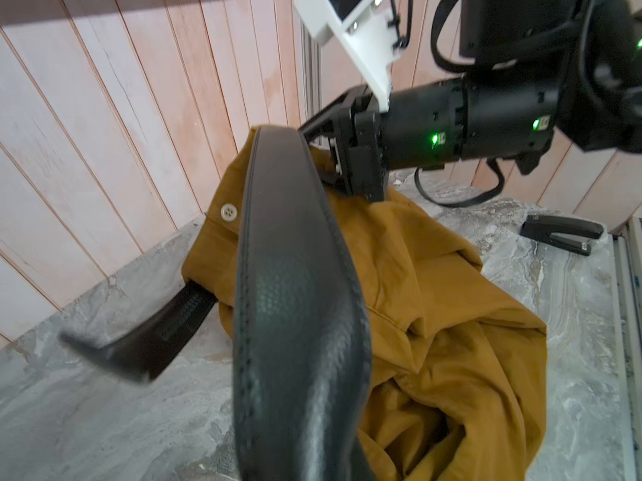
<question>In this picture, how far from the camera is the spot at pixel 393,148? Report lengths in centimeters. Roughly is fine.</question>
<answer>Approximately 20 cm.</answer>
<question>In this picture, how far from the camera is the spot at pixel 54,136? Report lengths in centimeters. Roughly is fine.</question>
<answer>Approximately 35 cm.</answer>
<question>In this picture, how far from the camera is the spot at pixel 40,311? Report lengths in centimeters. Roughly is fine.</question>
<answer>Approximately 39 cm.</answer>
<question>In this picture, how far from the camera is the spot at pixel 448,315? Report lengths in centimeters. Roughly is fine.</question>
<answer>Approximately 29 cm.</answer>
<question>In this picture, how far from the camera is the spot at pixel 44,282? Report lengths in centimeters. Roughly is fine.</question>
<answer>Approximately 38 cm.</answer>
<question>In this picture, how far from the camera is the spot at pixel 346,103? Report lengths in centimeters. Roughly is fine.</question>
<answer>Approximately 20 cm.</answer>
